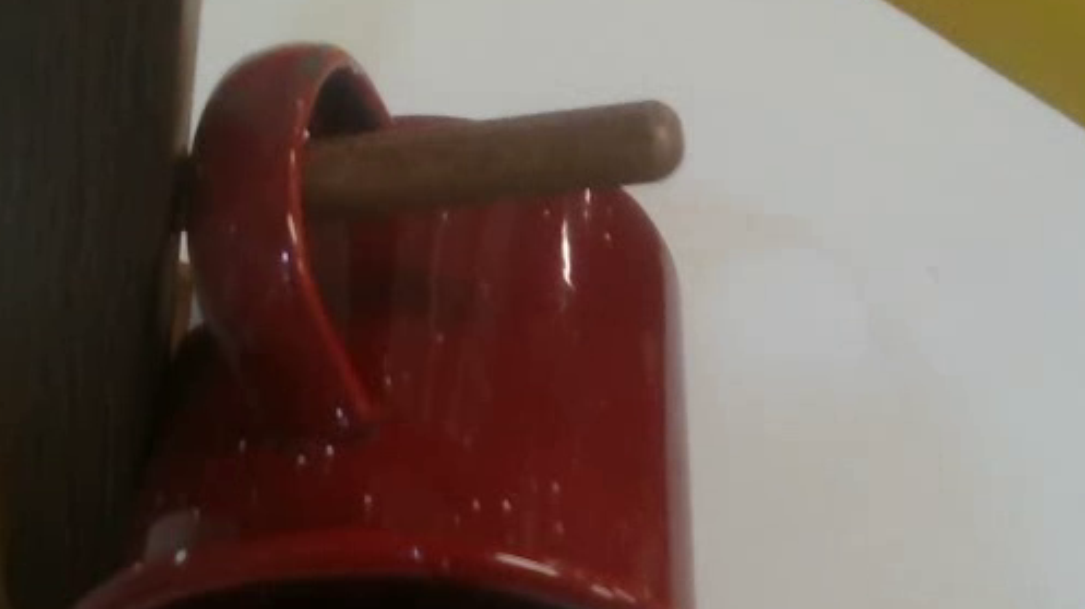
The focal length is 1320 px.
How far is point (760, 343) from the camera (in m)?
0.349
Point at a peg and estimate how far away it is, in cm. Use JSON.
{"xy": [487, 151], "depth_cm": 14.9}
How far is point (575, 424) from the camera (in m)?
0.180
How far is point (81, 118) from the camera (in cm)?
14.0
